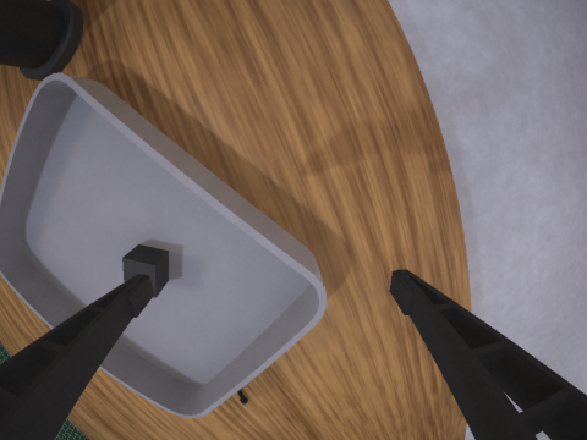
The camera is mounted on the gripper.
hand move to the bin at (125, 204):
14.2 cm to the left / 0.3 cm up / 13.0 cm forward
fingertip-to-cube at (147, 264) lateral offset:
10.9 cm to the left
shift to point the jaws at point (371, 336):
9.8 cm to the right / 14.9 cm down
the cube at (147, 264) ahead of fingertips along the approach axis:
9.9 cm
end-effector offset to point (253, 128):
2.0 cm to the left / 6.2 cm up / 13.8 cm forward
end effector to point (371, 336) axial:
14.1 cm
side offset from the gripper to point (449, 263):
17.6 cm to the right
